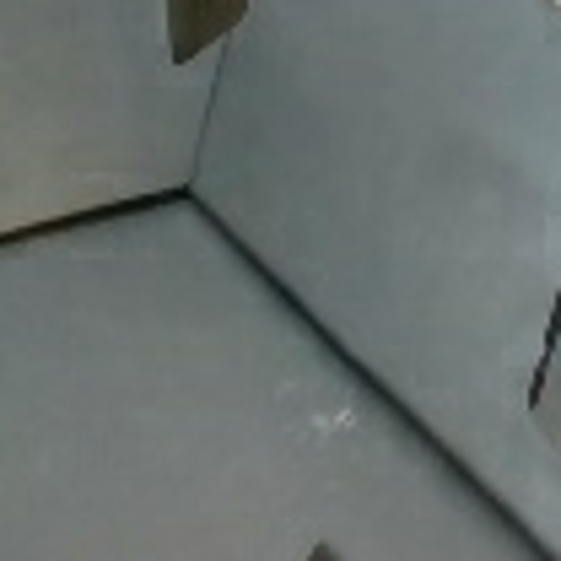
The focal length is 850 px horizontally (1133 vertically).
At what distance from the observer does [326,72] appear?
544mm

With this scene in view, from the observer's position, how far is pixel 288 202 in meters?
0.522

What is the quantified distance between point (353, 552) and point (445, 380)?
0.325 feet

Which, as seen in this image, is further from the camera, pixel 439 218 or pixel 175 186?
pixel 175 186

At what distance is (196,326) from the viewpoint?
47.2cm

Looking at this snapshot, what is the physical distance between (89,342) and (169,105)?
0.528 ft

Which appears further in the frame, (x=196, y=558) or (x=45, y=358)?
(x=45, y=358)

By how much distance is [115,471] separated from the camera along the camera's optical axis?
15.01 inches

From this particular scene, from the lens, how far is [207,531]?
1.206ft

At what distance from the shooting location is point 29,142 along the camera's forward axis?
0.494 meters

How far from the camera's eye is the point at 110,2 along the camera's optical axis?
0.538 m

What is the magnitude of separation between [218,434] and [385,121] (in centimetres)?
18.8

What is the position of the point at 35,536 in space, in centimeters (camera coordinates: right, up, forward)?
(-10.0, -7.9, 34.5)

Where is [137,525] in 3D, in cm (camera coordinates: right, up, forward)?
(-6.1, -7.9, 36.2)

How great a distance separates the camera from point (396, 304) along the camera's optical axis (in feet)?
1.536

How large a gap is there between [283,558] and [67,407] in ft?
0.389

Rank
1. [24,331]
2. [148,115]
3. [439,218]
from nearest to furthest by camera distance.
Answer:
[24,331], [439,218], [148,115]

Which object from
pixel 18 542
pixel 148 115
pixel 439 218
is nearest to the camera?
pixel 18 542

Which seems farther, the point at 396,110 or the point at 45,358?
the point at 396,110

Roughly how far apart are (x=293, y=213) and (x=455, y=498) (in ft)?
0.558

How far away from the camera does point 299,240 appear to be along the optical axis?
1.672 ft

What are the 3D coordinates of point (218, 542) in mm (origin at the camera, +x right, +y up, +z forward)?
(-27, -86, 365)

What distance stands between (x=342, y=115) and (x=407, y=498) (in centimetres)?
19.7
